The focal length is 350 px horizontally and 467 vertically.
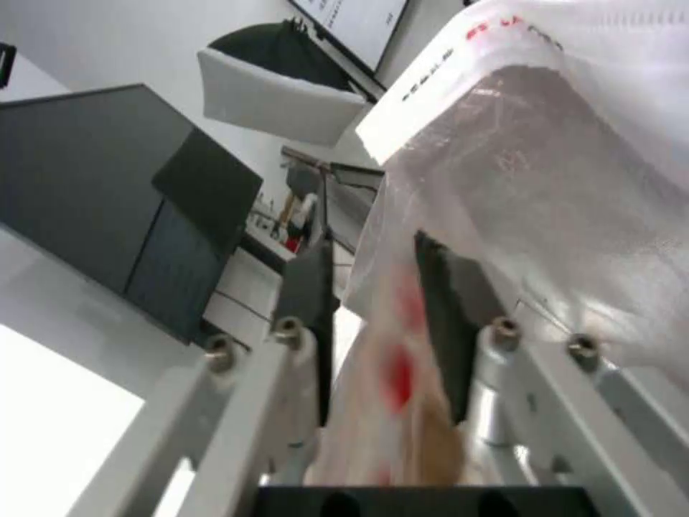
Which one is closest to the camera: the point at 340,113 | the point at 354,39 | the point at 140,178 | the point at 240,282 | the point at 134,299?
the point at 134,299

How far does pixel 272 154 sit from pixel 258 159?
12.0cm

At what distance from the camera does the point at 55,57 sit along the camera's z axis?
248.2cm

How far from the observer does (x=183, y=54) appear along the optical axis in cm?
257.5

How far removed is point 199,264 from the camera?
0.925m

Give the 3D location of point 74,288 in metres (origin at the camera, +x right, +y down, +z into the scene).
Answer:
(-0.680, 0.057, 0.864)

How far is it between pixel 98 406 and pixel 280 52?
121.1cm

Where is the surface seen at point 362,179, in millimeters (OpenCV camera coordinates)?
(127, -470, 2808)

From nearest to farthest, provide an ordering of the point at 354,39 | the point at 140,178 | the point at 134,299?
the point at 134,299 → the point at 140,178 → the point at 354,39

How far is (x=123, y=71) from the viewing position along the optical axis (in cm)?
256.0

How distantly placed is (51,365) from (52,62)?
2.566 meters

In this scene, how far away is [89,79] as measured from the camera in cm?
255.2

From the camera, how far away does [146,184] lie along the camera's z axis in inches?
39.06

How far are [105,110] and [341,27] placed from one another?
1.799 m

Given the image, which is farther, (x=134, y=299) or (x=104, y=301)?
(x=104, y=301)

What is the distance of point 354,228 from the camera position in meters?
2.425

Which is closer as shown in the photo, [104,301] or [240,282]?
[104,301]

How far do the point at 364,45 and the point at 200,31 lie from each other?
3.936 ft

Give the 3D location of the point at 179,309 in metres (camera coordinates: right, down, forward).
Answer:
(-0.382, 0.089, 0.793)

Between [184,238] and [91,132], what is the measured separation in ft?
1.144

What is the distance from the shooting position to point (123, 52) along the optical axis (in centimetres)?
252.9

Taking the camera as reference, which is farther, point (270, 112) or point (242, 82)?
point (270, 112)

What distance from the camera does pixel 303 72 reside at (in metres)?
1.539
